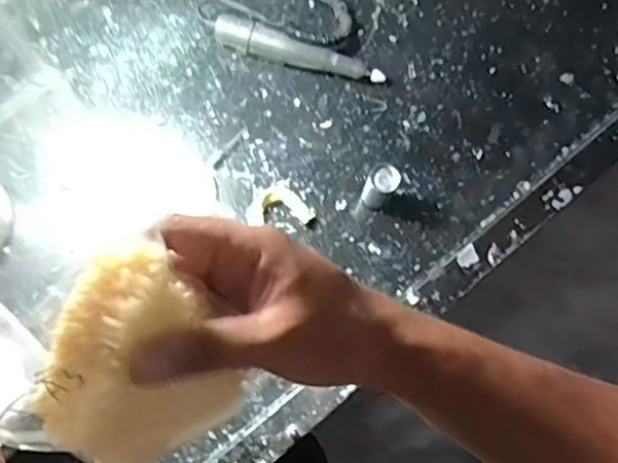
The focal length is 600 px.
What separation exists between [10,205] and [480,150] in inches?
17.02

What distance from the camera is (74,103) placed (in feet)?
1.836

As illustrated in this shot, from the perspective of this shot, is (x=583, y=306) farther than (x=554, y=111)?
Yes

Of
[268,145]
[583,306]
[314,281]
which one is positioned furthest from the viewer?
[583,306]

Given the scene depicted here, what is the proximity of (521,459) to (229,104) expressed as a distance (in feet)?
1.316

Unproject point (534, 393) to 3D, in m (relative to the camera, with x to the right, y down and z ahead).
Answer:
(0.111, 0.080, 0.295)

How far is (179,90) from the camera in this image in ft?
1.884

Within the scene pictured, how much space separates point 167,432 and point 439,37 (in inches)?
18.87

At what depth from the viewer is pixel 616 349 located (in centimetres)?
131.1

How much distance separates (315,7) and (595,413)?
0.463 m

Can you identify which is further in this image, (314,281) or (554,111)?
(554,111)

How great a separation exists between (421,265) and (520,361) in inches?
9.45

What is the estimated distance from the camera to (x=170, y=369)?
250 mm

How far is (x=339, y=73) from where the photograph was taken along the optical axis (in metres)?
0.577

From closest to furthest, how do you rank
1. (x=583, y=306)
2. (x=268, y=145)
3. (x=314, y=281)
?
(x=314, y=281)
(x=268, y=145)
(x=583, y=306)

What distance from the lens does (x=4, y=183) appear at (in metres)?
0.525

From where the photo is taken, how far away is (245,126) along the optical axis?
0.566 metres

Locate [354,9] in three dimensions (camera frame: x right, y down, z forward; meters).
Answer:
(0.046, -0.226, 0.614)

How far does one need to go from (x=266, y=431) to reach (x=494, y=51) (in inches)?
16.74

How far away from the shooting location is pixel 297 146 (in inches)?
22.24

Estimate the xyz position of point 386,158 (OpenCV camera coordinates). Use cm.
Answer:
(7.3, -6.8, 56.7)

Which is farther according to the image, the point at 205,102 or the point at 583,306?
the point at 583,306

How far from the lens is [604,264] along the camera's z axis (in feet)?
4.267
